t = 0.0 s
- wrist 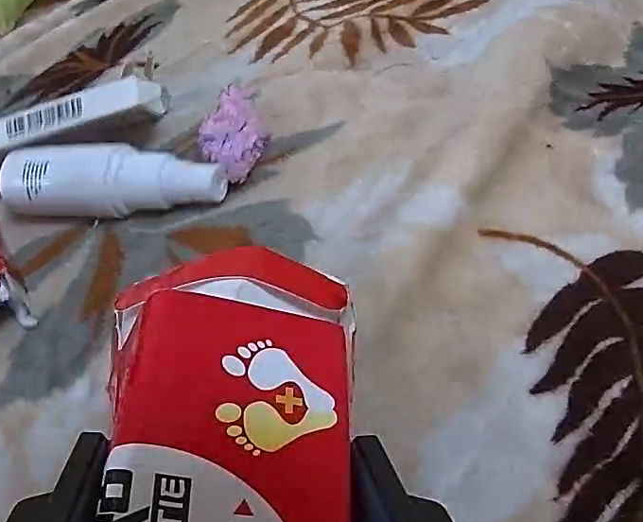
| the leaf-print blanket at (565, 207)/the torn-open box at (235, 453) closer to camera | the torn-open box |
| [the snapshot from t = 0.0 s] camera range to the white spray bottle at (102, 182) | 21.2 cm |
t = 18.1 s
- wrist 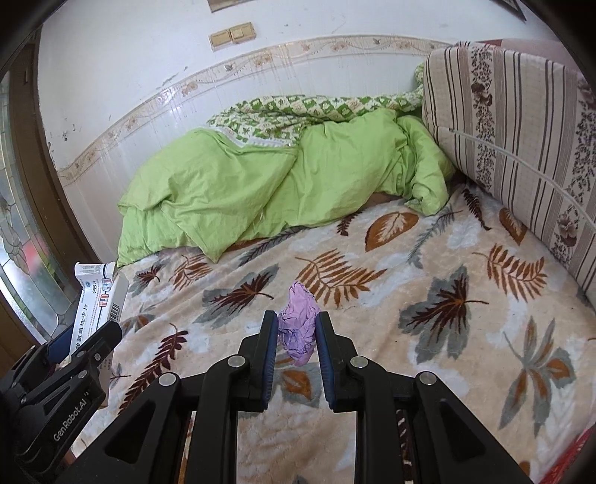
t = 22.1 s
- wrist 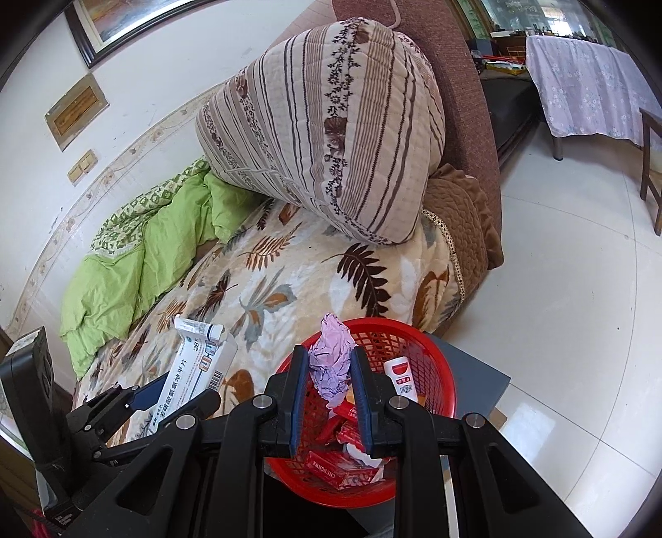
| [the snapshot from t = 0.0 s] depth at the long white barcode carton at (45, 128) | 21.9 cm |
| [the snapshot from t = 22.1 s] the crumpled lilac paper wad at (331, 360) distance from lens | 12.5 cm |
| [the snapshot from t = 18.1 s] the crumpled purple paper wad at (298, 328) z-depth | 11.9 cm |
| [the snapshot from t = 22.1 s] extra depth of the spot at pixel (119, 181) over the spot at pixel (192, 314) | 26.0 cm |
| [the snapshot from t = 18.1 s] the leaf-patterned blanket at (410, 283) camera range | 30.6 cm |
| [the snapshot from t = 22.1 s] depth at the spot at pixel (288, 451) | 6.3 cm |
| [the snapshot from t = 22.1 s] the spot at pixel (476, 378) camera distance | 32.8 cm |
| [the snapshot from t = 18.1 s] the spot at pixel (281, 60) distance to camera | 61.3 cm |
